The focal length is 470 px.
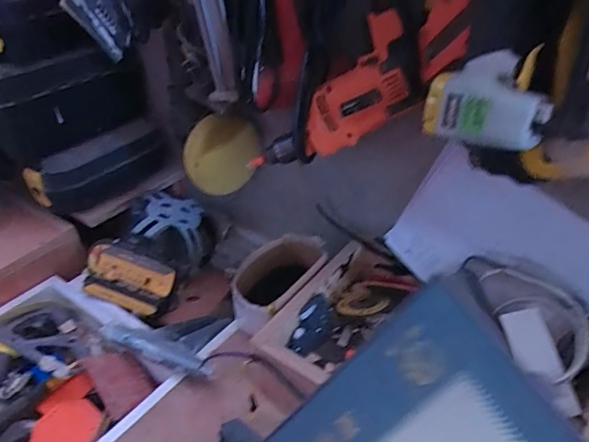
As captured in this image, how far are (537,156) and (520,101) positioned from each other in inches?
2.93

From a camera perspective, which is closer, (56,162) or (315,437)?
(315,437)

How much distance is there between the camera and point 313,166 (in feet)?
2.581

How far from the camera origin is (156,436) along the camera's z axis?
2.008 feet

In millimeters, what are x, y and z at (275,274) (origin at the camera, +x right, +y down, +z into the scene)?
(-33, 93, 801)

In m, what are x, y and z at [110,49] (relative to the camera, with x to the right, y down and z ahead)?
(-0.274, -0.255, 0.692)

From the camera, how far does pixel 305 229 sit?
2.833ft

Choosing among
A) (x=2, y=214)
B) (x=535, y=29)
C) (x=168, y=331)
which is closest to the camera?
(x=535, y=29)

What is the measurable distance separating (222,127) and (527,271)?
50.7cm

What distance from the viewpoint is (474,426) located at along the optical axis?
243 millimetres

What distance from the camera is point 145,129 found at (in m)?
0.994

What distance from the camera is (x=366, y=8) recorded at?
1.771ft

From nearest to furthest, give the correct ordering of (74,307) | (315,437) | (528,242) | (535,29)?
(315,437) → (535,29) → (528,242) → (74,307)

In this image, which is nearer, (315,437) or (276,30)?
(315,437)

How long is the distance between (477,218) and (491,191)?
0.166 ft

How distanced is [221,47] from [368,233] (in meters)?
0.379

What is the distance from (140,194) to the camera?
0.948m

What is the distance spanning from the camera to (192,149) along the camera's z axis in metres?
0.764

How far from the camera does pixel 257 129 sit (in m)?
0.770

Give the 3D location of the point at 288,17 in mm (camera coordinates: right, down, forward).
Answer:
(-9, -269, 625)

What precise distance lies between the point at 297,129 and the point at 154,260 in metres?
0.395

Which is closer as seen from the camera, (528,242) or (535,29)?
(535,29)

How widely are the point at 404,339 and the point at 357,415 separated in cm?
5.6
